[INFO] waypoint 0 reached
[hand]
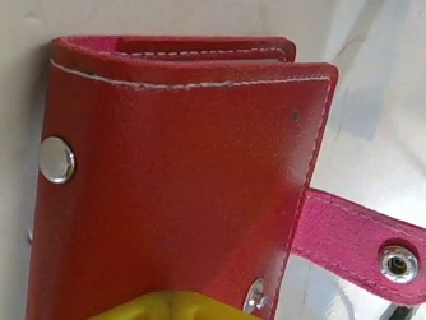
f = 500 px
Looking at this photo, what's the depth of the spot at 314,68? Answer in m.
Around 0.108 meters
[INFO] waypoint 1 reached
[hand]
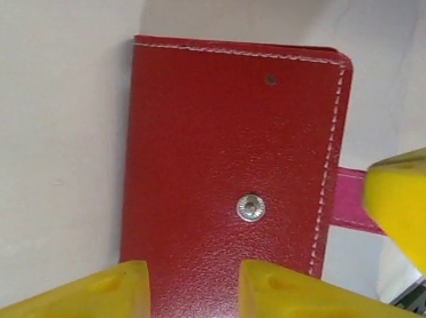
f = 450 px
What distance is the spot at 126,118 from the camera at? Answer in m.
Around 0.166 meters
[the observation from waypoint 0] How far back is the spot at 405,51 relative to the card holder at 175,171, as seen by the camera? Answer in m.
Around 0.146 meters
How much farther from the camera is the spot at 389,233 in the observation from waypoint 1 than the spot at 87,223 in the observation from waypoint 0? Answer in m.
0.075 meters
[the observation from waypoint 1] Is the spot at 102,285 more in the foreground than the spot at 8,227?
Yes
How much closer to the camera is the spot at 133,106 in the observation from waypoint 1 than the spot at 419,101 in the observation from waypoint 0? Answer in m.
0.117 meters
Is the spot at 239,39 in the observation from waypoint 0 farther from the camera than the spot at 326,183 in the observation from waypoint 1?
No
